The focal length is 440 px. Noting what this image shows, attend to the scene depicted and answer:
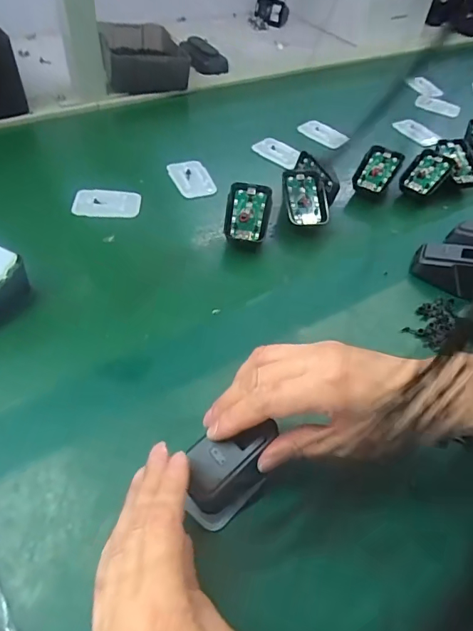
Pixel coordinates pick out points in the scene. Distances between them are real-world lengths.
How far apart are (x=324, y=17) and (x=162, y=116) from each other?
1.585 feet

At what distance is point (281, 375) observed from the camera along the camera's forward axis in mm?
253

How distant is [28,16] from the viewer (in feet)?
2.346

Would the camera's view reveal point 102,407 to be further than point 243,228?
No

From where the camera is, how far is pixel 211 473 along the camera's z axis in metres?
0.267

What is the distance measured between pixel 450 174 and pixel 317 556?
463mm

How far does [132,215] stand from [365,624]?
0.405m

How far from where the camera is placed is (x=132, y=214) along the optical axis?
471 mm

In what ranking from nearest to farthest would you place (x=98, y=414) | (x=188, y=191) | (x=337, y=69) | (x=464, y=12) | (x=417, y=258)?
(x=98, y=414)
(x=417, y=258)
(x=188, y=191)
(x=337, y=69)
(x=464, y=12)

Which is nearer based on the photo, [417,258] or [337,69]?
[417,258]

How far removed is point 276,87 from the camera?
69.1 cm

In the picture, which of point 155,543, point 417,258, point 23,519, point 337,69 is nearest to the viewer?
point 155,543

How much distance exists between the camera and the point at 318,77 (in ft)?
2.422

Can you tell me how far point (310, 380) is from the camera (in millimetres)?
239

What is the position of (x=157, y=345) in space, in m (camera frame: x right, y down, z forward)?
(-0.065, 0.024, 0.363)

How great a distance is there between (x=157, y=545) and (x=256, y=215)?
0.327 meters

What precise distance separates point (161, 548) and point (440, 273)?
13.96 inches

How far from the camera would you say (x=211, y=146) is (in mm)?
649

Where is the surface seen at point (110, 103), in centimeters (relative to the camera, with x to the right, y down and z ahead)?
(-17.4, -29.3, 61.1)

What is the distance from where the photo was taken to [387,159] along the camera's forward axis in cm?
53.2

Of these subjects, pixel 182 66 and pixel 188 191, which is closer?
pixel 188 191

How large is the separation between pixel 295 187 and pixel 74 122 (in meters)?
0.340

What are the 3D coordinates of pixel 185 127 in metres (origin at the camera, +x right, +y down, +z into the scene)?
(-0.073, -0.271, 0.636)
